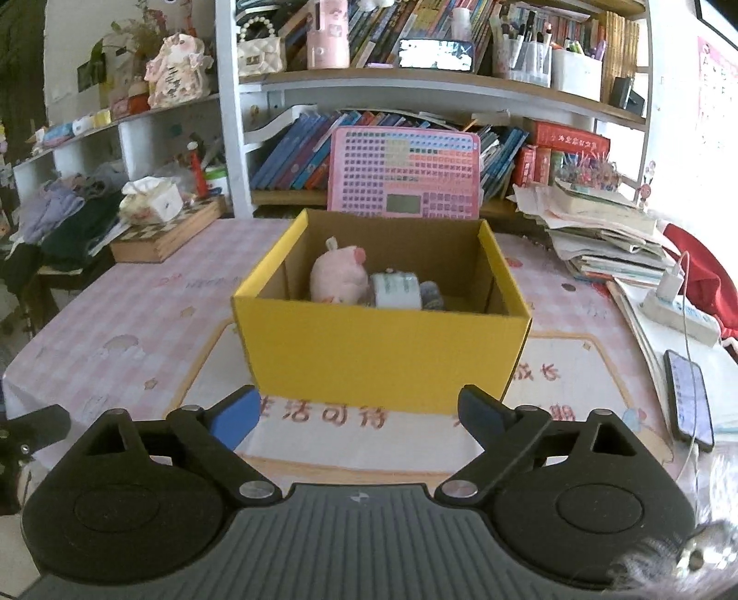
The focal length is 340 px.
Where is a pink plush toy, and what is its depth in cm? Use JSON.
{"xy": [339, 280], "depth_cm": 39.9}
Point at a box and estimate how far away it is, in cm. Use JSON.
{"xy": [411, 361], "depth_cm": 27.1}
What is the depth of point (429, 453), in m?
0.249
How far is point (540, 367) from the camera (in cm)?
35.3
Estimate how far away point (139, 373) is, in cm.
32.7
